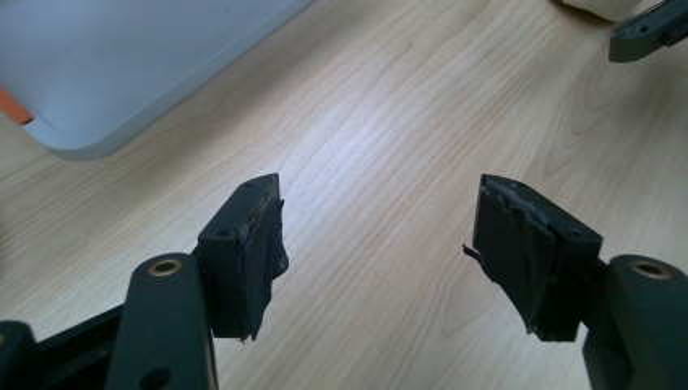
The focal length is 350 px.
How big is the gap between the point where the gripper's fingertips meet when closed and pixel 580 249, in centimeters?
5.7

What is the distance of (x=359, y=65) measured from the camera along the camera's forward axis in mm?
237

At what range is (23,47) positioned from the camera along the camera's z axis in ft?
0.62

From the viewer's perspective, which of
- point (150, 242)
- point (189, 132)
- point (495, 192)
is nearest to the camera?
point (495, 192)

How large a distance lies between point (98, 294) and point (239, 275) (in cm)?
12.9

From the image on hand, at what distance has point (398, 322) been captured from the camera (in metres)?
0.18

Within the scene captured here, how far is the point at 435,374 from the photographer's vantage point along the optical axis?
0.17m

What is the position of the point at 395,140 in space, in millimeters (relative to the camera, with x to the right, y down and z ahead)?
(32, -34, 220)

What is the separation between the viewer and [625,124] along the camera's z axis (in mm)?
262

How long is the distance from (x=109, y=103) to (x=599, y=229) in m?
0.30

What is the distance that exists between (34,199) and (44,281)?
42 mm

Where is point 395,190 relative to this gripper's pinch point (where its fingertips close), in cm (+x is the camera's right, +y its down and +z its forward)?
(2.0, -0.4, 9.5)

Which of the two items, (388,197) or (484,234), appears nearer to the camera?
(484,234)

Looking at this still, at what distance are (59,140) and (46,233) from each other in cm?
4.5

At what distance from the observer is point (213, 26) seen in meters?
0.22

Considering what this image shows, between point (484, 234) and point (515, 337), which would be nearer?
point (484, 234)

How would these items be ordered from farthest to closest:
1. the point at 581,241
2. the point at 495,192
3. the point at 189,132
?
the point at 189,132 → the point at 495,192 → the point at 581,241

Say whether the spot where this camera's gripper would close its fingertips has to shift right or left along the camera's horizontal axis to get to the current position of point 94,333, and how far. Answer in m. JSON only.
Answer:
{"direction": "left", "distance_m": 0.054}

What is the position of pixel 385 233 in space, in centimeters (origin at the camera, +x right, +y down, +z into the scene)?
(2.3, 2.1, 19.6)

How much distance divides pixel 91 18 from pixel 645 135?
38.1 centimetres

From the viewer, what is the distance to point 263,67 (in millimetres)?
223

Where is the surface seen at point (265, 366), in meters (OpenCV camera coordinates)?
(-0.036, 0.078, 0.161)

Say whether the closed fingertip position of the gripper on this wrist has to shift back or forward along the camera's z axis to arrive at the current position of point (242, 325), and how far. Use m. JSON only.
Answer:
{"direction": "back", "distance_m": 0.035}

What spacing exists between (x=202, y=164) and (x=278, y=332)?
0.318 feet

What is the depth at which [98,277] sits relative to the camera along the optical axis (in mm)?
163

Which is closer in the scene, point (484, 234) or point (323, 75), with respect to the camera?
point (484, 234)

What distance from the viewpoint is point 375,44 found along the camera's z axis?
247mm
